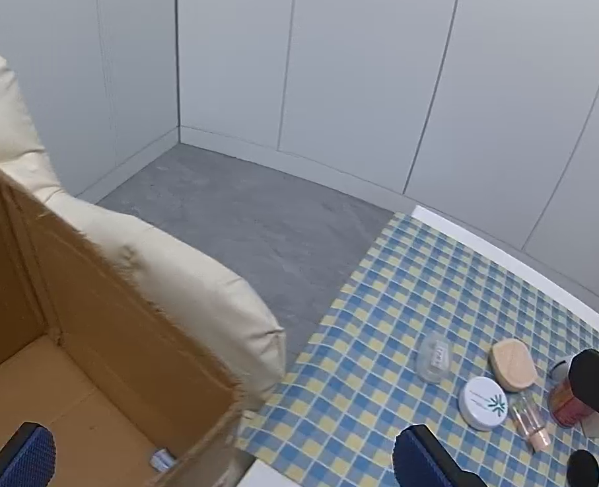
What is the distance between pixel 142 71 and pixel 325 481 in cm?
132.0

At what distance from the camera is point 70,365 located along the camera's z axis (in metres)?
0.35

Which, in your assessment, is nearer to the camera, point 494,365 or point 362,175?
point 494,365

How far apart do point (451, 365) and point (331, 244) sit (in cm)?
85.6

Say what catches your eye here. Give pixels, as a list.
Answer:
- black round disc [582, 472]

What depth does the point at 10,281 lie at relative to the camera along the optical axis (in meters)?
0.30

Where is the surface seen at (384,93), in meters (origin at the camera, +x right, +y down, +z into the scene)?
(0.274, -0.468, 1.189)

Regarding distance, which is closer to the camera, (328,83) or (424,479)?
(424,479)

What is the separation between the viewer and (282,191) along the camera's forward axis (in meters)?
1.40

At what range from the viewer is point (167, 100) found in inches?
55.27

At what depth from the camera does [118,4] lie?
97.3cm

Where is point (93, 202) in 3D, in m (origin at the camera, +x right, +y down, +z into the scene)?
(-0.665, -0.154, 1.207)

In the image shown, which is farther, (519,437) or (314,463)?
(519,437)

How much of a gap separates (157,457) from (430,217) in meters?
0.50

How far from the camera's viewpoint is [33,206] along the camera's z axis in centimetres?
23.0

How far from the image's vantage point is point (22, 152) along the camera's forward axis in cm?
39.6

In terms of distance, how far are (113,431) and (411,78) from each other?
1.17 meters

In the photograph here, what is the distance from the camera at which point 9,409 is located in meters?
0.30
